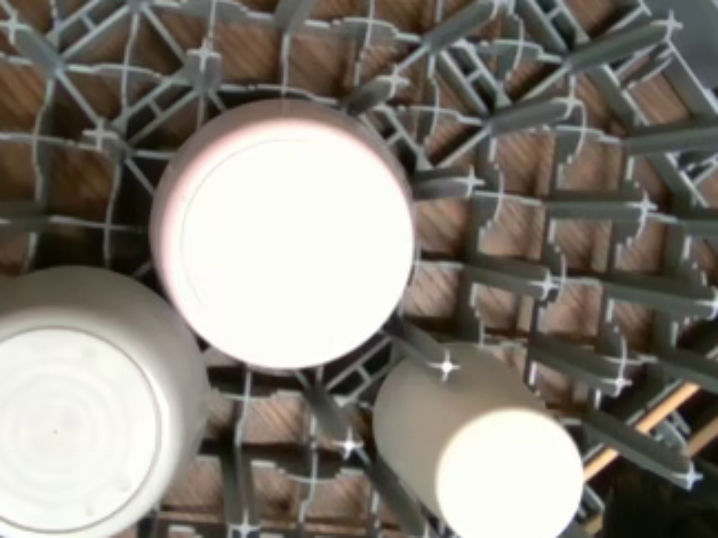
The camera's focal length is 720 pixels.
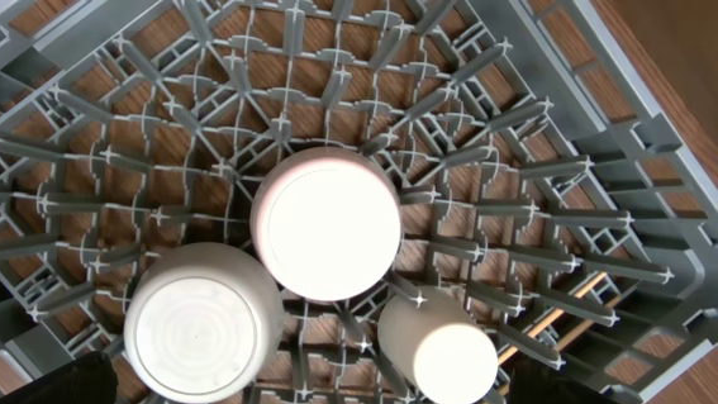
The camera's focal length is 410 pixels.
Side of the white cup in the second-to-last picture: right.
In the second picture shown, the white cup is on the left.
